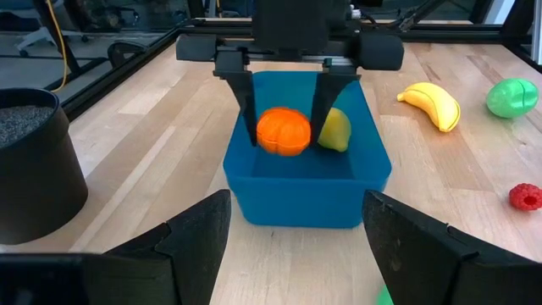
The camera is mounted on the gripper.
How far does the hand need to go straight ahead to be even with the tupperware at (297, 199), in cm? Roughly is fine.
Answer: Only counting the approach direction, the tupperware at (297, 199) is forward of the fingertip plane by 9 centimeters.
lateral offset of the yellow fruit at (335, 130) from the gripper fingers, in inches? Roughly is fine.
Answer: To line the gripper up with the yellow fruit at (335, 130), it needs to move 2 inches to the right.
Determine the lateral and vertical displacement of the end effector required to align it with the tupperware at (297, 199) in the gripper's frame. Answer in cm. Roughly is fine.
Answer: The in-plane displacement from the gripper axis to the tupperware at (297, 199) amounts to 1 centimeter to the right and 5 centimeters down.
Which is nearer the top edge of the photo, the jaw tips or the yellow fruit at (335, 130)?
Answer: The yellow fruit at (335, 130) is nearer the top of the photo than the jaw tips.
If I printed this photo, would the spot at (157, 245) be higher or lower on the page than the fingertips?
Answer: The spot at (157, 245) is lower in the photo.
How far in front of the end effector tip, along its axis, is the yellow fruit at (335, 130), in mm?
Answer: The fingertips would draw even with the yellow fruit at (335, 130) after a forward move of 191 millimeters.
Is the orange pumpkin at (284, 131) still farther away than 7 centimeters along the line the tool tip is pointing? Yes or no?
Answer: yes
